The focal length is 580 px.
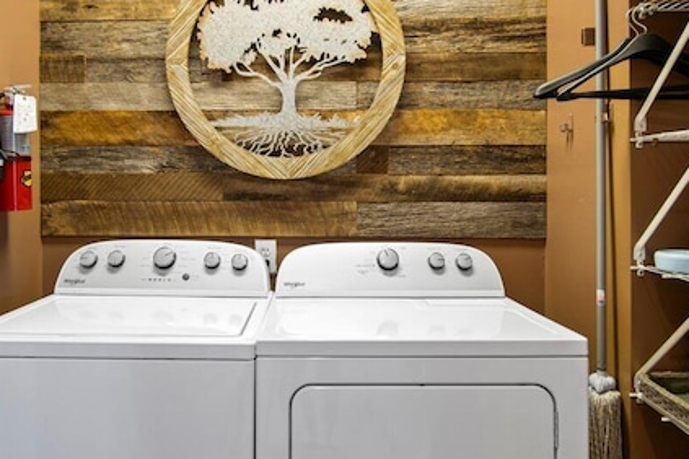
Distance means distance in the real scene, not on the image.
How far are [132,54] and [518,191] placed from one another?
4.75 ft

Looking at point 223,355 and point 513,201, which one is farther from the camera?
point 513,201

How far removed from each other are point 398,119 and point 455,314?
2.52 ft

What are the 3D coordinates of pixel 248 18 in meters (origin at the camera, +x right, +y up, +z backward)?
(-0.33, 0.72, -1.92)

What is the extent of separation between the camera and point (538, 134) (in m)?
2.05

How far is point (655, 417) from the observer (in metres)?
1.55

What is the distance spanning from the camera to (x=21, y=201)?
66.8 inches

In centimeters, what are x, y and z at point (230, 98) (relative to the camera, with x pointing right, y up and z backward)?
(-40, 46, -197)

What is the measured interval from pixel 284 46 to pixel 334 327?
1.03 metres

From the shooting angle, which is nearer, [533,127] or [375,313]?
[375,313]

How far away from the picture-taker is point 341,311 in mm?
1601

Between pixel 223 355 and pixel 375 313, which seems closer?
pixel 223 355

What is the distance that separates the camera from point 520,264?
2102 millimetres

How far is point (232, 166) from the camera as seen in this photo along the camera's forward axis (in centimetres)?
200

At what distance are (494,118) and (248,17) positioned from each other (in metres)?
0.92

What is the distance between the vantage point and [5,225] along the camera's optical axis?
5.92 ft

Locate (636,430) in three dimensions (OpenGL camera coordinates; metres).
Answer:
(0.73, -0.50, -1.55)

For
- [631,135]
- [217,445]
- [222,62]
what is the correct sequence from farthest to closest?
[222,62], [631,135], [217,445]

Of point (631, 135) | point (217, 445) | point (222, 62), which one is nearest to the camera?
point (217, 445)

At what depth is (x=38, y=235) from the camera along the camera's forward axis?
2012 mm

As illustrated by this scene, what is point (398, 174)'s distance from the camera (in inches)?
80.6

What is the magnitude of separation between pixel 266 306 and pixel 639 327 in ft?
3.18

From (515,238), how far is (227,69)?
3.83 feet
